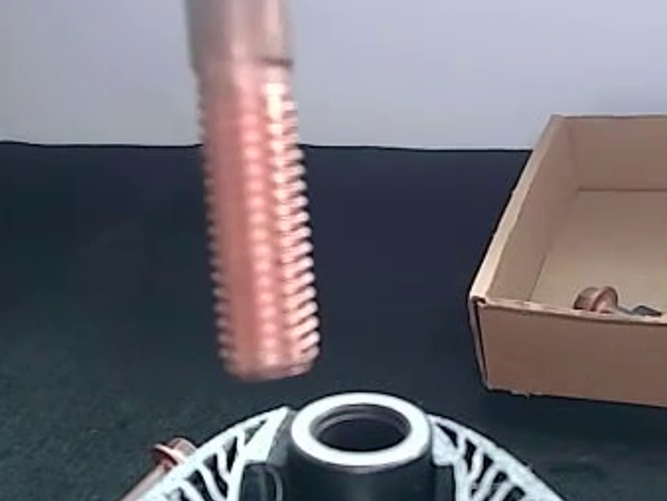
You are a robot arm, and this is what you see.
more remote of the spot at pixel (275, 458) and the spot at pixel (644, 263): The spot at pixel (644, 263)
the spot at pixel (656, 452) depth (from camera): 28.6 cm
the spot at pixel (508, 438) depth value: 30.6 cm
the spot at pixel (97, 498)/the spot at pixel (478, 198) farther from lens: The spot at pixel (478, 198)
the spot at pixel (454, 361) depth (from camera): 35.0 cm
